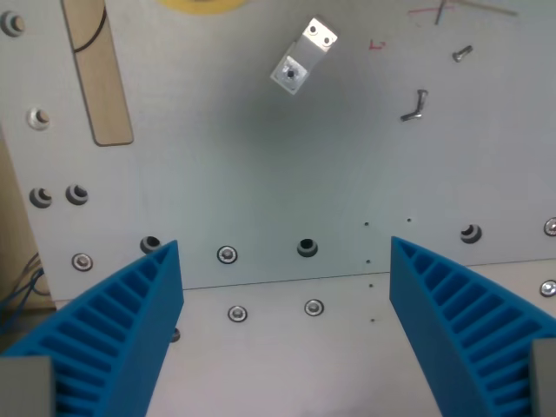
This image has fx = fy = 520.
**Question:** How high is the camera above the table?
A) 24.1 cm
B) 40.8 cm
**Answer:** B) 40.8 cm

